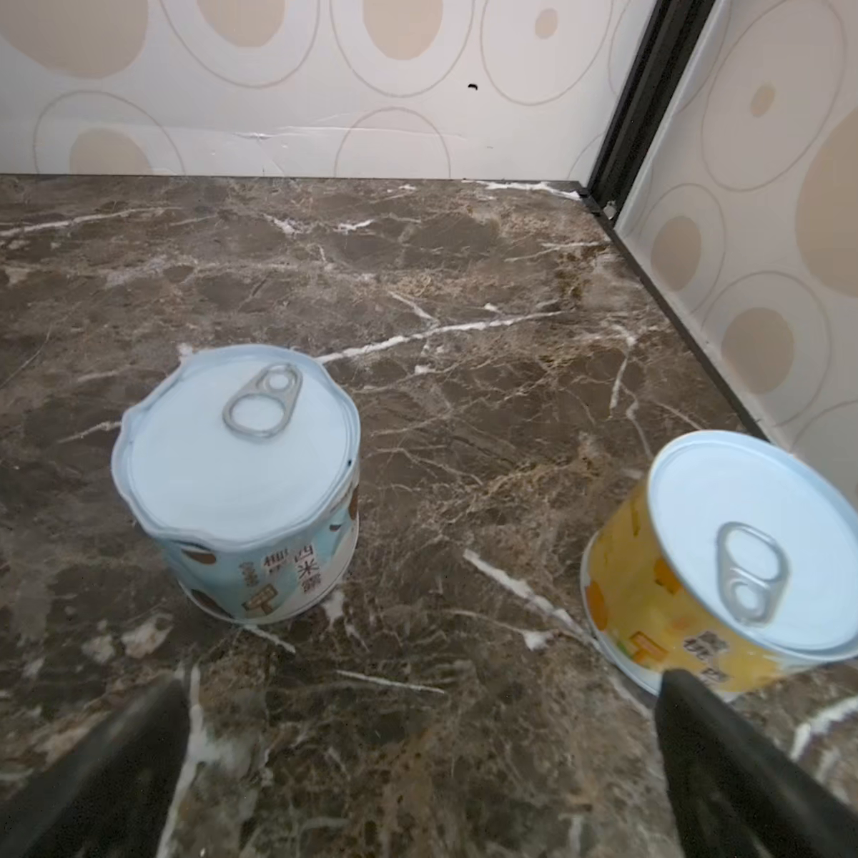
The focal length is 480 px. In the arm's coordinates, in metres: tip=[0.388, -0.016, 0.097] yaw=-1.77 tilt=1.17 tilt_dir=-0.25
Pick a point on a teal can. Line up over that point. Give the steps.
Teal can: pixel (247, 477)
Going straight down, the gripper lands at: (389, 764)
Gap right in the picture: about -0.050 m
Gap up in the picture: about 0.064 m
Picture right, in the arm's axes = (cos(yaw), sin(yaw)) = (cos(-1.77), sin(-1.77)) = (-0.198, -0.980)
Picture up, in the arm's axes = (-sin(yaw), cos(yaw)) = (0.980, -0.198)
Move = gap right * picture right + gap up * picture up = -0.050 * (-0.198, -0.980) + 0.064 * (0.980, -0.198) = (0.073, 0.036) m
Goal = tip + move = (0.388, -0.016) + (0.073, 0.036) = (0.461, 0.020) m
Length of the move = sqrt(0.073^2 + 0.036^2) = 0.081 m
Lined up to begin with (within 0.02 m)? 0.081 >= 0.02, so no
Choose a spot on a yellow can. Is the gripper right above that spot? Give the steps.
Yellow can: pixel (751, 566)
Going straight down, the gripper lands at: (389, 764)
Gap right in the picture: about 0.109 m
Gap up in the picture: about 0.042 m
Picture right, in the arm's axes = (cos(yaw), sin(yaw)) = (cos(-1.77), sin(-1.77)) = (-0.198, -0.980)
Picture up, in the arm's axes = (-sin(yaw), cos(yaw)) = (0.980, -0.198)
Move = gap right * picture right + gap up * picture up = 0.109 * (-0.198, -0.980) + 0.042 * (0.980, -0.198) = (0.020, -0.115) m
Goal = tip + move = (0.388, -0.016) + (0.020, -0.115) = (0.408, -0.131) m
Length of the move = sqrt(0.020^2 + (-0.115)^2) = 0.117 m
Lined up (within 0.02 m)? 0.117 >= 0.02, so no
